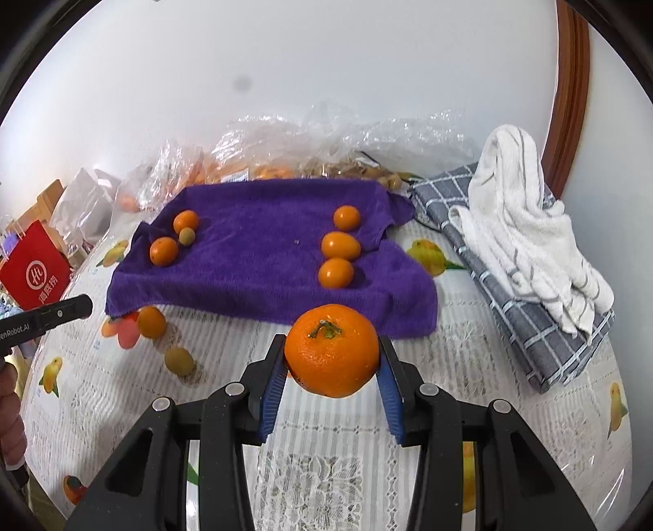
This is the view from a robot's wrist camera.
* **the stemmed tangerine at pixel <332, 350> or the folded white towel at pixel <526, 228> in front:** the stemmed tangerine
* **depth at the fruit-print tablecloth at pixel <469, 384>:** 0.18 m
* **the surface at <390, 222>-the grey checked cloth at pixel <543, 339> closer to camera:** the grey checked cloth at pixel <543, 339>
* **depth difference (the surface at <237, 116> farther than the surface at <425, 228>):** 0.06 m
* **real distance the fruit-print tablecloth at pixel <469, 384> to the folded white towel at pixel <526, 228>:** 0.17 m
* **deeper of the surface at <354, 281> and the surface at <272, 125>:** the surface at <272, 125>
* **distance the surface at <425, 228> to the surface at <237, 116>:** 0.40 m
